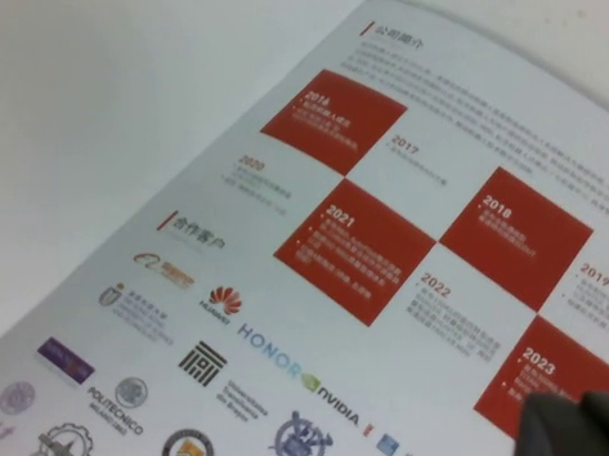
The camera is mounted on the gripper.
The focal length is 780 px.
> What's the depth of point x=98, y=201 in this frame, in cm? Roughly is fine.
33 cm
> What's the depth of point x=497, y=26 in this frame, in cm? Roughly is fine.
38 cm
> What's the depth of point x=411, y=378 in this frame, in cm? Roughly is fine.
30 cm
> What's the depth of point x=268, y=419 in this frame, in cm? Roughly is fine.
28 cm
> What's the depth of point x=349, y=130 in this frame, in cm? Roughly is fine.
36 cm
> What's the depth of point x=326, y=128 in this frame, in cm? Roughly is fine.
36 cm
